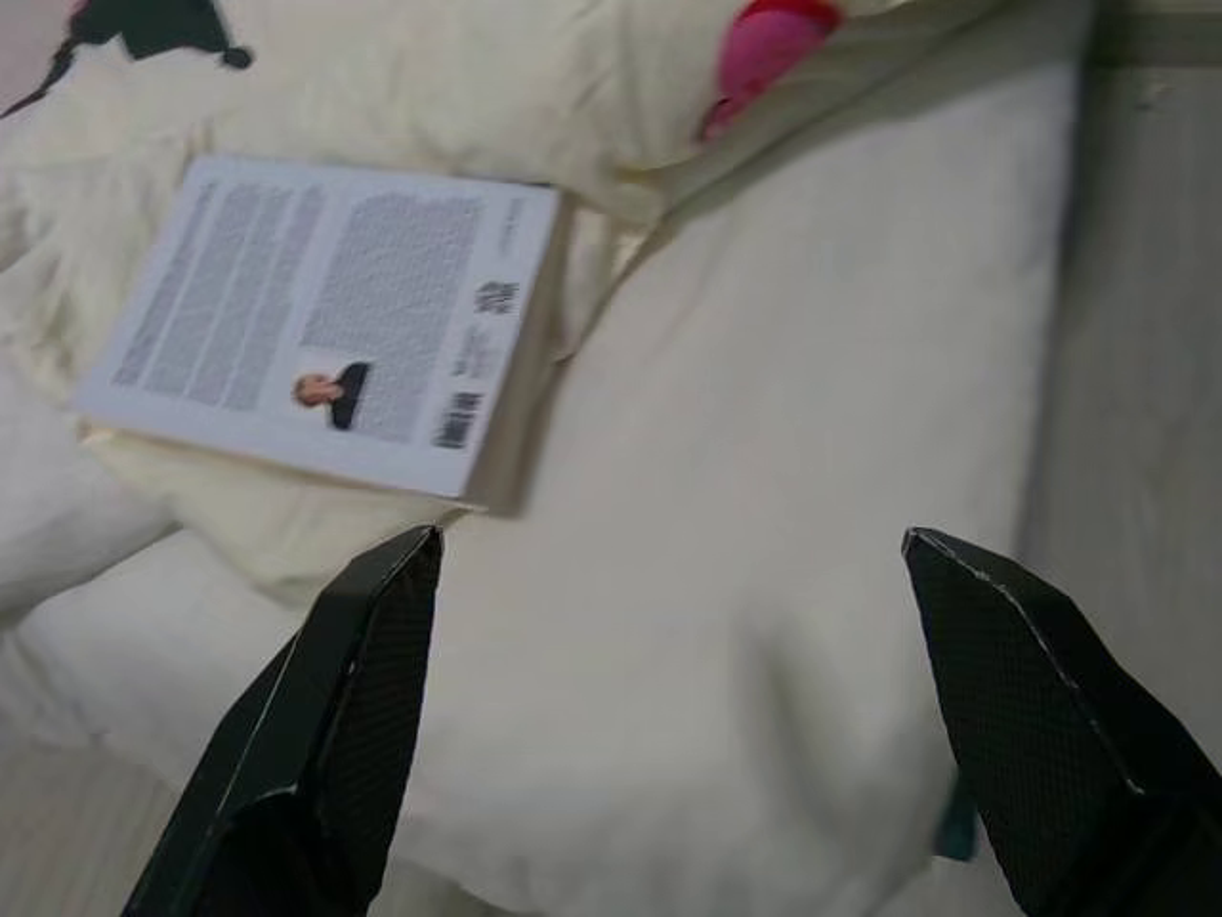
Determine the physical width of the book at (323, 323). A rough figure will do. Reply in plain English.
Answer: Approximately 14 cm.
